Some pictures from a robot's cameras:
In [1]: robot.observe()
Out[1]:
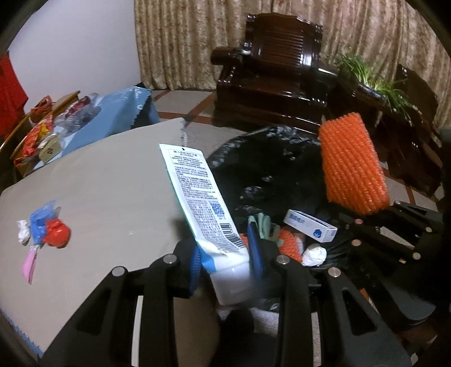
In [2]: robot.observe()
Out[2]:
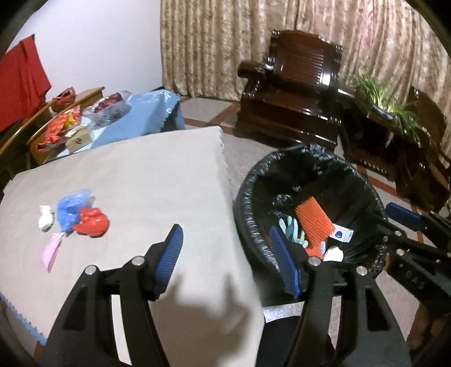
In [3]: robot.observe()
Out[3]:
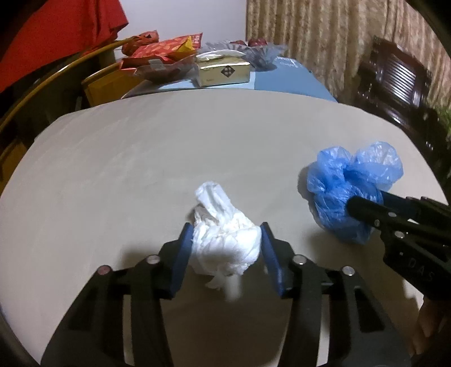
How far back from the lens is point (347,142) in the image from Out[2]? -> Its depth is about 125.9 cm.
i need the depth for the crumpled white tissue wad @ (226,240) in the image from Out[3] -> It's roughly 10.2 cm from the lens.
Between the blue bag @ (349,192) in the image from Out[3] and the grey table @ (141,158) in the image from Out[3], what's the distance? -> Somewhere around 23.1 cm.
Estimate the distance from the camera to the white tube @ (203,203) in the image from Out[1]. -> It's about 12.2 cm away.
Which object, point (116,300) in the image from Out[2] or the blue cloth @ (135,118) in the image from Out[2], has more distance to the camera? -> The blue cloth @ (135,118) in the image from Out[2] sits farther back.
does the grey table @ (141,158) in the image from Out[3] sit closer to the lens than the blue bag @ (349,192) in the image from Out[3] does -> no
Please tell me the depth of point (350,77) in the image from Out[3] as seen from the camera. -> It's 125.1 cm away.
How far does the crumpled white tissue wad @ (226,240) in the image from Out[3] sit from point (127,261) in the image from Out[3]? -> I get 9.3 cm.
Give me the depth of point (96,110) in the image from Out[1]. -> The camera is 59.2 cm from point (96,110) in the image from Out[1].
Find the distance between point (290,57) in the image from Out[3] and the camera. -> It's roughly 156.0 cm from the lens.
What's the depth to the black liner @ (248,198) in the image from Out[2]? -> It's roughly 30.6 cm from the lens.
